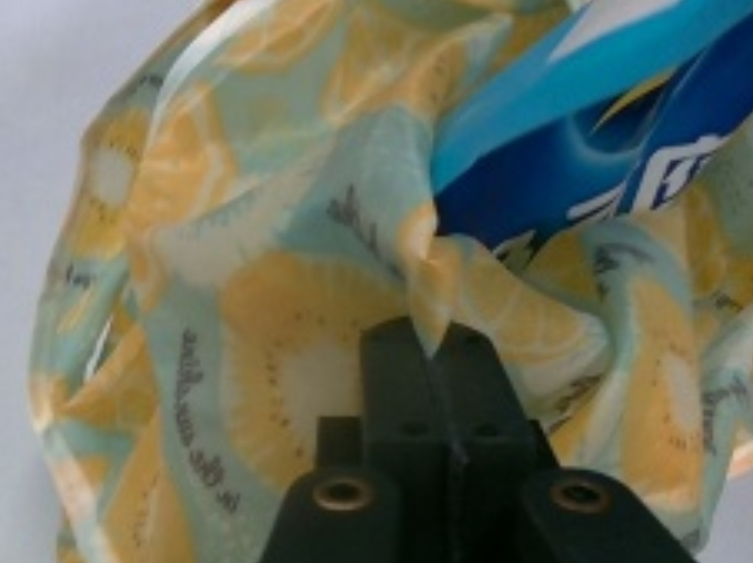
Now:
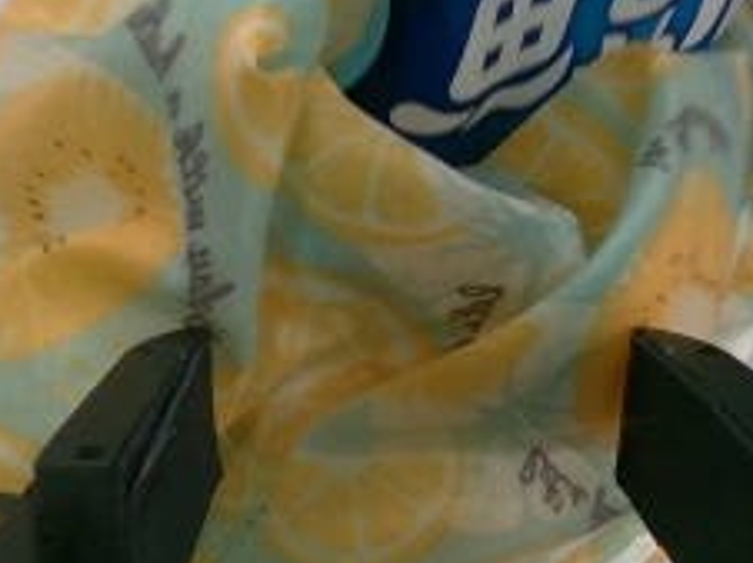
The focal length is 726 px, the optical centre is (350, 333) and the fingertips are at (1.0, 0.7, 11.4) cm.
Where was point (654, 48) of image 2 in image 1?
[576, 326]
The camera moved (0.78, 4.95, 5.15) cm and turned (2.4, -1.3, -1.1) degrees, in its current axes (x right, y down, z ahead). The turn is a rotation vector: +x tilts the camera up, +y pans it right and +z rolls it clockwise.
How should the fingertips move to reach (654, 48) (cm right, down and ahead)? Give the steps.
In image 1: (576, 326)
Lens distortion: small
Corrected for the turn = (576, 326) rotated by (-2.4, 1.3, 1.1) degrees = (594, 361)
Shift in y = 361 - 48 = 313 px
Pixels from centre = 361 - 333 = 28 px
Depth = (focal length · move down - pixels from centre · move ahead) / shift = (726 · 4.95 - 28 · 5.15) / 313 = (3593.7 - 144.2) / 313 = 3449.5 / 313 = 11.0 cm
Right of the camera = (x - centre x) · depth / focal length = (654 - 350) · 11.0 / 726 = 4.6 cm
Down from the camera = (y - centre y) · depth / focal length = (48 - 333) · 11.0 / 726 = -4.3 cm
Offset = (right, down, depth) - fingertips = (4.6, -4.3, 11.0) - (1.0, 0.7, 11.4) = (3.6, -5.0, -0.4) cm
Between the fingers? no
